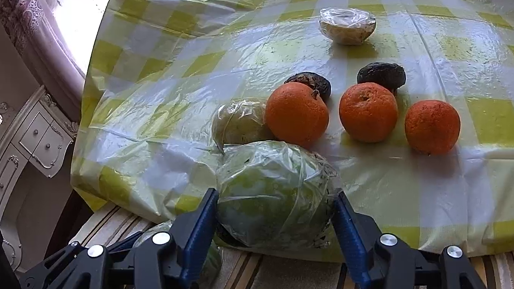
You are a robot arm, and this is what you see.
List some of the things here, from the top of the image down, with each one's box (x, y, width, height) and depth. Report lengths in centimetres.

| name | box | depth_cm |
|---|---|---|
| plastic-wrapped halved fruit | [320, 8, 56, 37] | 21.3 |
| dark avocado | [357, 62, 49, 32] | 15.6 |
| dark avocado | [284, 72, 47, 31] | 18.7 |
| orange fruit | [339, 82, 59, 61] | 13.8 |
| orange fruit | [265, 82, 64, 66] | 14.7 |
| plastic-wrapped potato | [212, 98, 63, 53] | 17.1 |
| orange fruit | [405, 100, 56, 54] | 11.5 |

